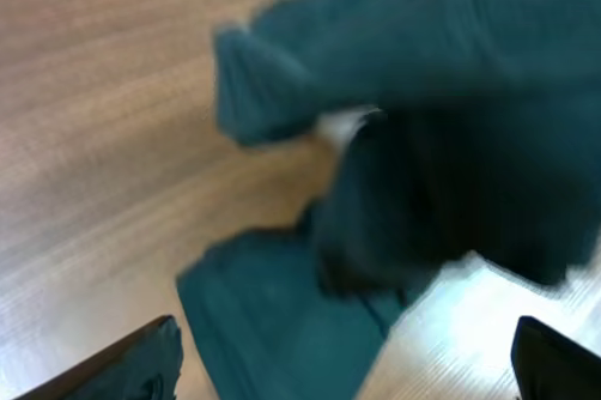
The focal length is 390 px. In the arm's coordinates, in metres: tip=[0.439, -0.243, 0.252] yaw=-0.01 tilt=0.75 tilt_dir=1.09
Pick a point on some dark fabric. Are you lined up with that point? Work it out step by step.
Dark fabric: at (526, 76)
Going straight down, the gripper lands at: (227, 289)
Offset right in the picture ≈ 0.059 m
Offset up in the picture ≈ 0.080 m
Picture right, in the arm's axes = (cos(yaw), sin(yaw)) = (cos(-0.01), sin(-0.01)) = (1.000, -0.010)
Picture up, in the arm's axes = (-sin(yaw), cos(yaw)) = (0.010, 1.000)
Move = offset right × picture right + offset up × picture up = 0.059 × (1.000, -0.010) + 0.080 × (0.010, 1.000) = (0.060, 0.079) m
Target = tip + move = (0.439, -0.243) + (0.060, 0.079) = (0.499, -0.164) m
Distance to move = √(0.060² + 0.079²) = 0.099 m
Lined up (within 0.02 m)? 0.099 ≥ 0.02, so no
